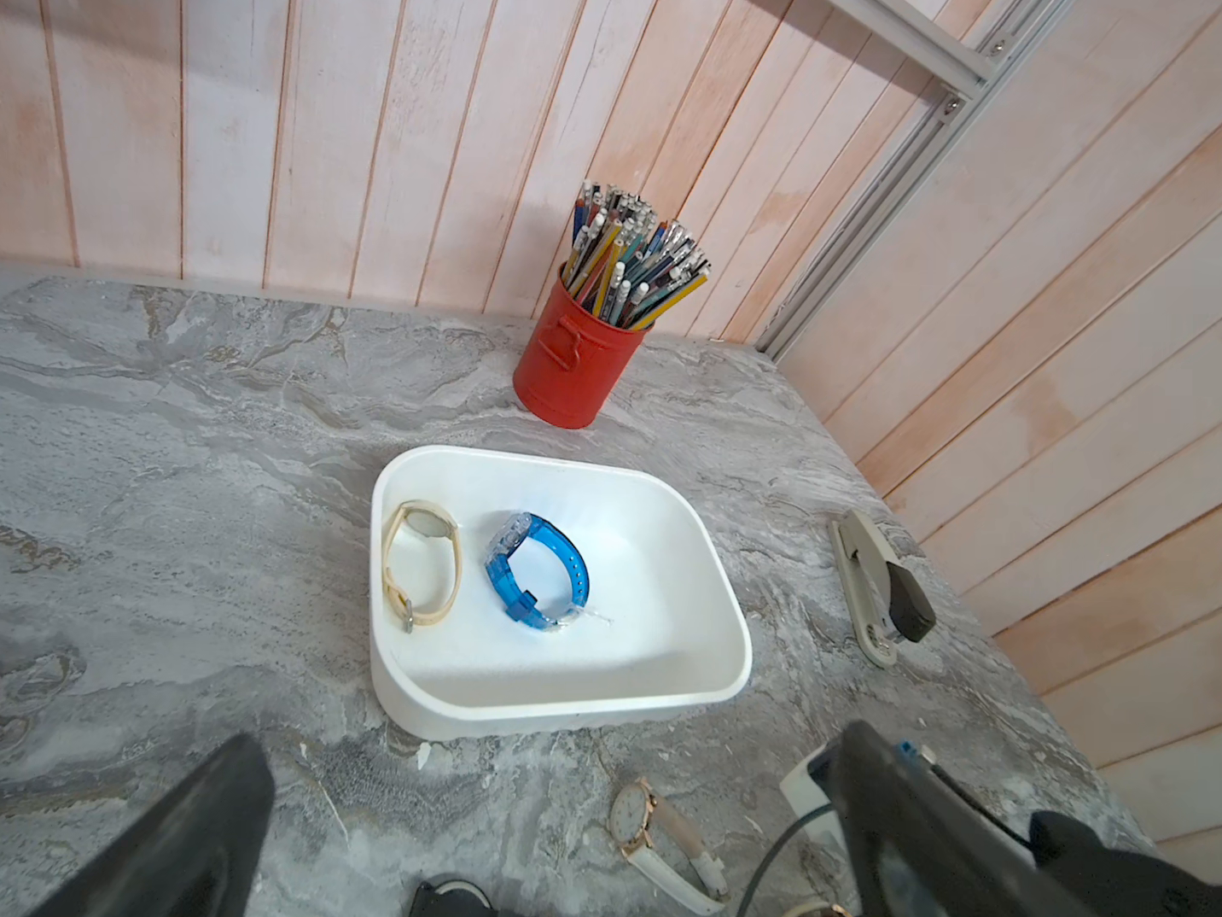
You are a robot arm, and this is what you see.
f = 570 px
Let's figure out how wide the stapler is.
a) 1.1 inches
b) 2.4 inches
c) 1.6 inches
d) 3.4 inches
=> b) 2.4 inches
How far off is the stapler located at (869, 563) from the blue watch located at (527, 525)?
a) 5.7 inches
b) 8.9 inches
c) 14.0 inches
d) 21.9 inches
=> c) 14.0 inches
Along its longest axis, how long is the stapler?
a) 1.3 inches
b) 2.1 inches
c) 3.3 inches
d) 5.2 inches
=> d) 5.2 inches
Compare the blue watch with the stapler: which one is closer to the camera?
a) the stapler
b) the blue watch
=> b) the blue watch
